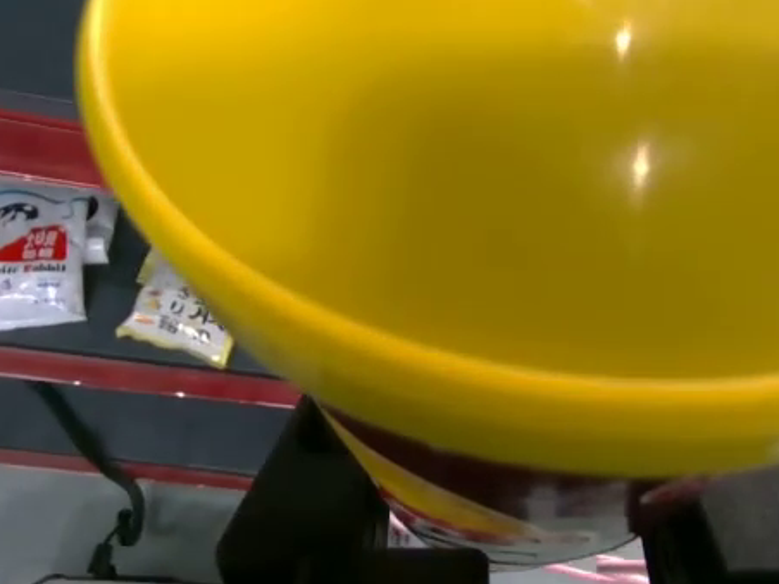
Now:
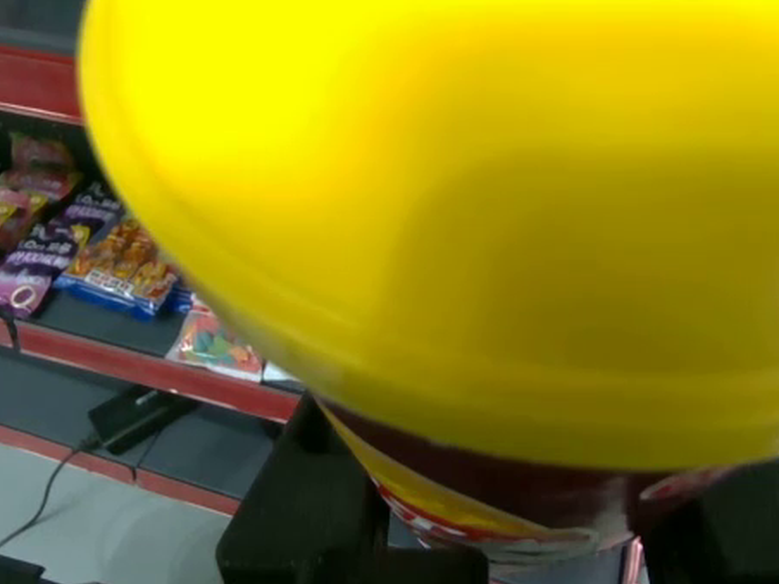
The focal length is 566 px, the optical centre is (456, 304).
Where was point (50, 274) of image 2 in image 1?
out of view
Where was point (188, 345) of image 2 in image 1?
out of view
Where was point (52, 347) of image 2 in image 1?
out of view
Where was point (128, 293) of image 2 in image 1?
out of view
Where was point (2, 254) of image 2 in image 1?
out of view
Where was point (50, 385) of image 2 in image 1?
out of view
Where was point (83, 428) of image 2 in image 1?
out of view
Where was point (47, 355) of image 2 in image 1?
out of view
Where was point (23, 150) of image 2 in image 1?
out of view
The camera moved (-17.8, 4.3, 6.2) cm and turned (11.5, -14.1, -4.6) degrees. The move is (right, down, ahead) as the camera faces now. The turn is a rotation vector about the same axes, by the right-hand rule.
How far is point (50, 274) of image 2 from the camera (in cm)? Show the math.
Same point in image 1: out of view, so can't triangulate
Depth ≈ 77.1 cm
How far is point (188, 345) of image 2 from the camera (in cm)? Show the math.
Same point in image 1: out of view, so can't triangulate
Depth ≈ 70.5 cm
